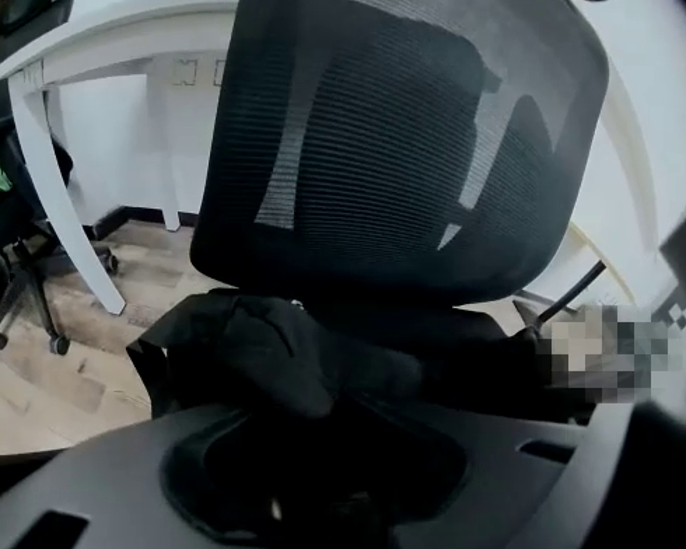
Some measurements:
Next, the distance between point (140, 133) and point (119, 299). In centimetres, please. 65.0 cm
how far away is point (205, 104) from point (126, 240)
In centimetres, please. 67.7 cm
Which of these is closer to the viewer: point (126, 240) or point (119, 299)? point (119, 299)
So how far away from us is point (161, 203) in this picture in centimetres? 71.8 cm
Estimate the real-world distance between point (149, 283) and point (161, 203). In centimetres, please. 39.5 cm
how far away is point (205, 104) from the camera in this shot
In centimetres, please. 51.8 cm
